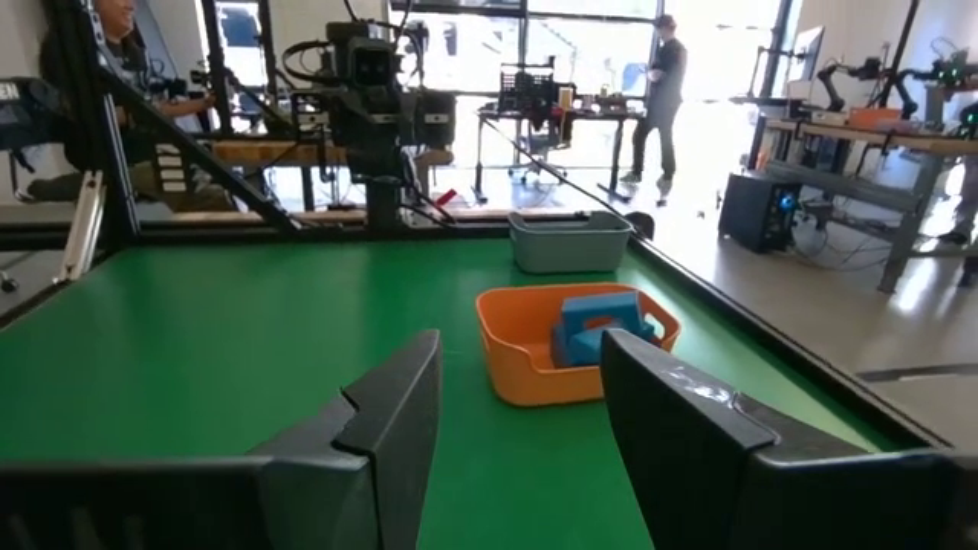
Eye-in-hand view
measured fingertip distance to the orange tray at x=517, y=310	330 millimeters
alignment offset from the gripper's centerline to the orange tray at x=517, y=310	right: 16 millimeters, then down: 130 millimeters
